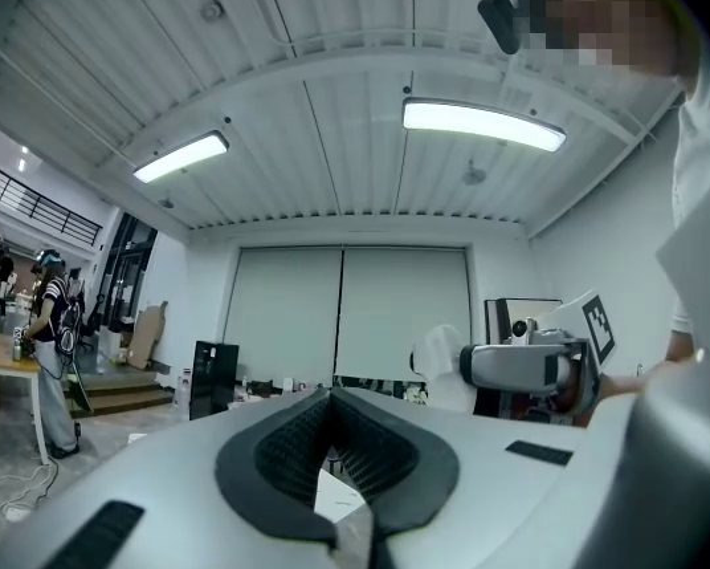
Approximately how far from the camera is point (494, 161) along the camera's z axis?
169.3 cm

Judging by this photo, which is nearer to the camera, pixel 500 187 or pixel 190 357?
pixel 500 187

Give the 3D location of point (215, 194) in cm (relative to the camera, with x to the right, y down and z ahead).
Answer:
(-185.7, -125.5, 220.4)

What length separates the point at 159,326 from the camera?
2580mm

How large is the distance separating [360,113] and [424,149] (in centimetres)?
69.3

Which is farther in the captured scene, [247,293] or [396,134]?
[247,293]

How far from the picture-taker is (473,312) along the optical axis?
8.445 feet

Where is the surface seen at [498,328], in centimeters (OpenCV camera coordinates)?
(182.0, 53.1, 226.5)

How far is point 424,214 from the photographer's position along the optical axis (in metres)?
2.724

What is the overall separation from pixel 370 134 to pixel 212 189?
2057 mm

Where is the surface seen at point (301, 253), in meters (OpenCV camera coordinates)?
(-0.846, -0.492, 3.090)

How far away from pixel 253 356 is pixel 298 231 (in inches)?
79.19

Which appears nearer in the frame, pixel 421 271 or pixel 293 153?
pixel 293 153

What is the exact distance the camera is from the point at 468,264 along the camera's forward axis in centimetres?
278.8

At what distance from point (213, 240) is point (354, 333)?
294.9 cm

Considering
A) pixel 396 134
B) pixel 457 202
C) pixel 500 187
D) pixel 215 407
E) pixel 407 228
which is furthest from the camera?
pixel 407 228

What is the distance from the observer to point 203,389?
1.811m

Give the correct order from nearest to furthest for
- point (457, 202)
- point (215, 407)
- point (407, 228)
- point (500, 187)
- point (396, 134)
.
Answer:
point (396, 134) < point (215, 407) < point (500, 187) < point (457, 202) < point (407, 228)

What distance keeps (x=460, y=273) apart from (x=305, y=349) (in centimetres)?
249.5

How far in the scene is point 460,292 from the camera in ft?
9.051

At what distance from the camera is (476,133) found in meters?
1.085

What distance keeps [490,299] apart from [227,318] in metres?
3.939

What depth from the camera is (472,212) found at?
2588 mm
